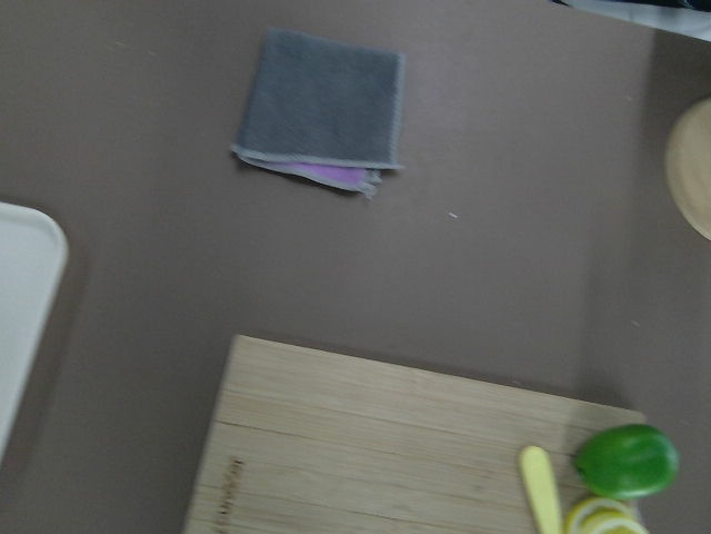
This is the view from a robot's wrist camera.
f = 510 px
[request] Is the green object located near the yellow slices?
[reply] Yes, the green object is located next to the yellow slices.
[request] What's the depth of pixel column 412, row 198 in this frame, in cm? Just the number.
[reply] 43.6
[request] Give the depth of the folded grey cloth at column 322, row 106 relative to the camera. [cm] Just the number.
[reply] 43.3
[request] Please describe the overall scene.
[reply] The scene shows a brownish-grey surface viewed from above, with a folded cloth near the top and a wooden board at the bottom. A green, fruit-like object, yellow slices, and an object with a yellow handle are gathered toward the right end of the board. Parts of a white object and a round beige object are visible at the left and right edges, respectively.
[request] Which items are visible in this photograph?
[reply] The visible items include a folded cloth, a wooden board, a green fruit-like object, yellow ring-shaped slices, an object with a yellow handle, part of a white tray-like object, and part of a round beige object.
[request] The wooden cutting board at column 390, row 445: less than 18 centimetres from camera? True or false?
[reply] False
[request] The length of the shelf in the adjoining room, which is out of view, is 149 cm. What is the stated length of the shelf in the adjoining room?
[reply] 149 cm.
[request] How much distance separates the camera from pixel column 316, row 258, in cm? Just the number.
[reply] 41.9
